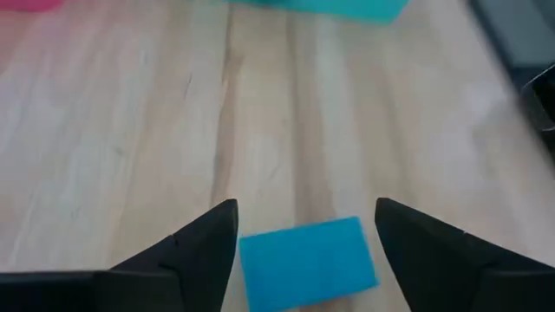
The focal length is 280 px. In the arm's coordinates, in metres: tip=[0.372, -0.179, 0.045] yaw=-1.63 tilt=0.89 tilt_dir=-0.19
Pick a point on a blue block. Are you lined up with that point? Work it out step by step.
Blue block: pixel (307, 263)
Spot straight below the gripper: (287, 234)
Error right in the image ≈ 0.009 m
Error up in the image ≈ -0.014 m
Image right, in the arm's axes = (cos(yaw), sin(yaw)) = (cos(-1.63), sin(-1.63)) = (-0.059, -0.998)
Image up, in the arm's axes = (-sin(yaw), cos(yaw)) = (0.998, -0.059)
Move = error right * image right + error up * image up = 0.009 * (-0.059, -0.998) + (-0.014) * (0.998, -0.059) = (-0.015, -0.008) m
New position = tip + move = (0.372, -0.179) + (-0.015, -0.008) = (0.357, -0.187) m
Length of the move = sqrt((-0.015)^2 + (-0.008)^2) = 0.017 m
Lined up (within 0.02 m)? 0.017 < 0.02, so yes
